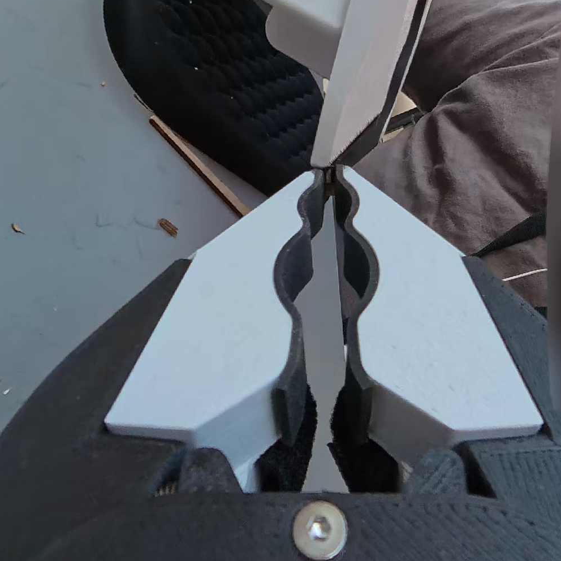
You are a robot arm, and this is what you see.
<question>how far is the surface at (3,251) from the surface at (81,382) in real life
Tell me briefly.</question>
<answer>It comes to 8.9 cm.</answer>
<question>I need to know: is the surface at (486,494) nearer the camera than the surface at (369,106) is? Yes or no?</question>
<answer>yes</answer>
<question>the depth at the surface at (505,168)? Tell me briefly.</question>
<answer>Around 30.1 cm.</answer>
<question>Given the surface at (378,393) and the surface at (309,174), return the one farther from the camera. Tell me briefly.</question>
<answer>Farther: the surface at (309,174)</answer>
<question>Tell me the distance between the camera and the surface at (81,382). Tell me briefly.</question>
<answer>The surface at (81,382) sits about 7.8 cm away.</answer>
